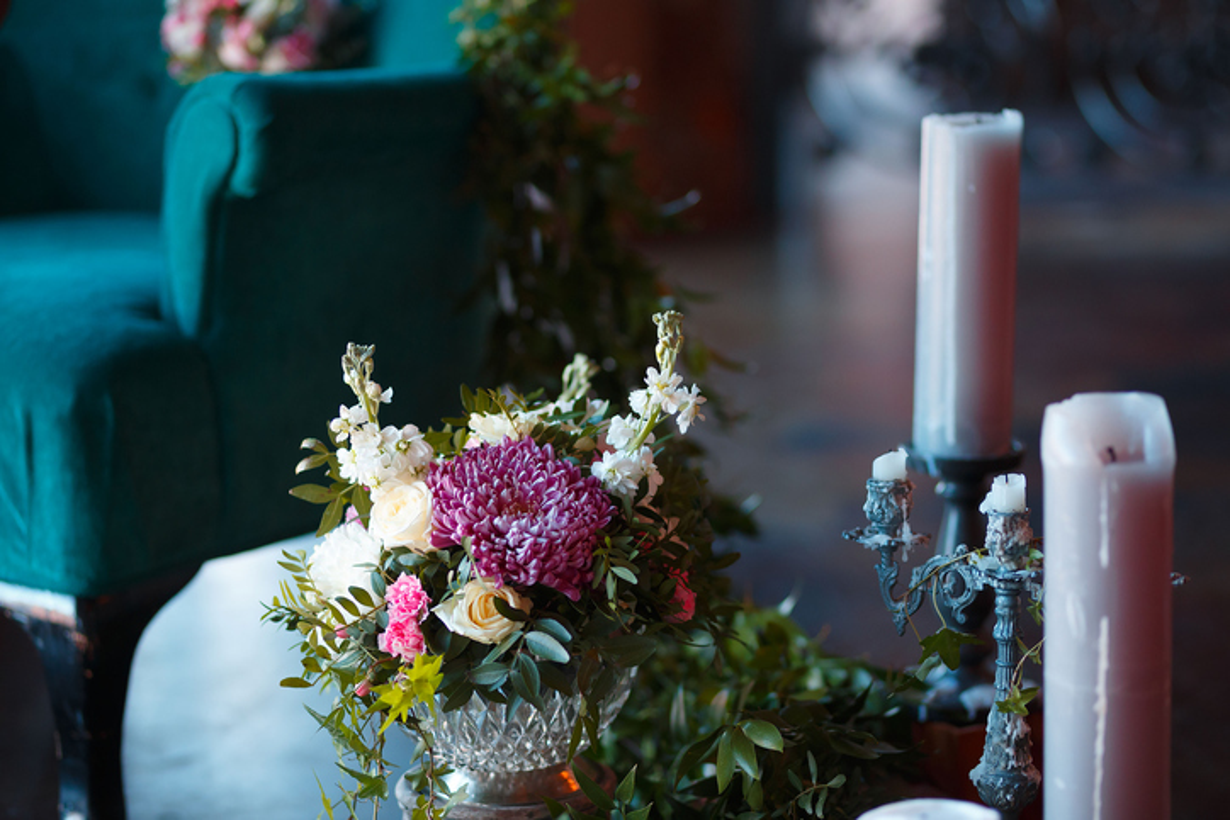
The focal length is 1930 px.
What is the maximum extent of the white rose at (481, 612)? 6 cm or so.
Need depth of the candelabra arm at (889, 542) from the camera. Its depth is about 118 cm.
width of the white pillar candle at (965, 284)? I'd say 7 cm.
